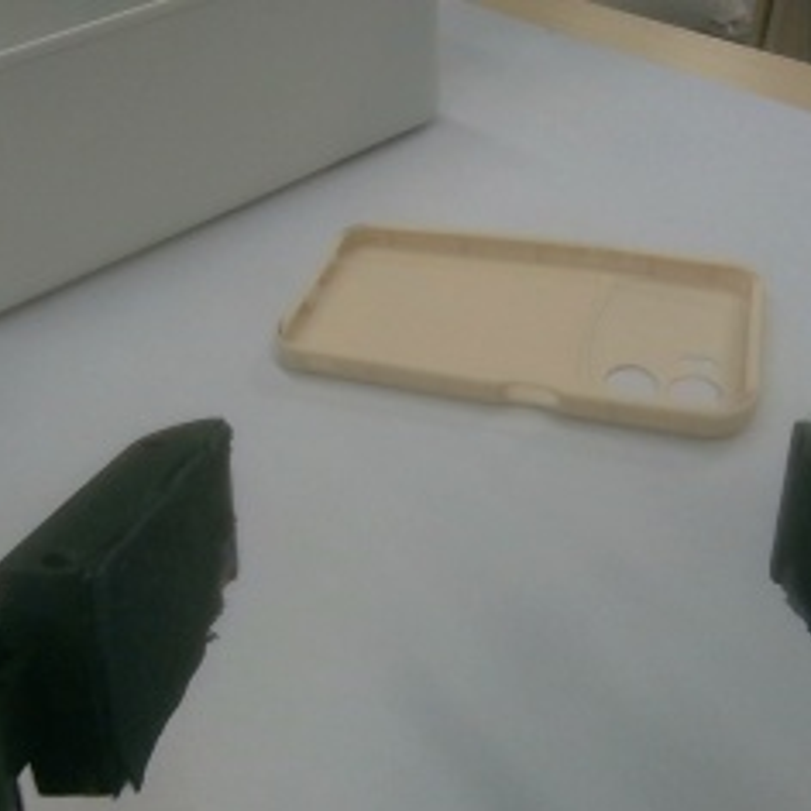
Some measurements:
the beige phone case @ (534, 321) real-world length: 17 centimeters
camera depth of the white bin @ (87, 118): 28 centimeters
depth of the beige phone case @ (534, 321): 28 centimeters
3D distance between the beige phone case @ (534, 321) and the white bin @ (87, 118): 19 centimeters
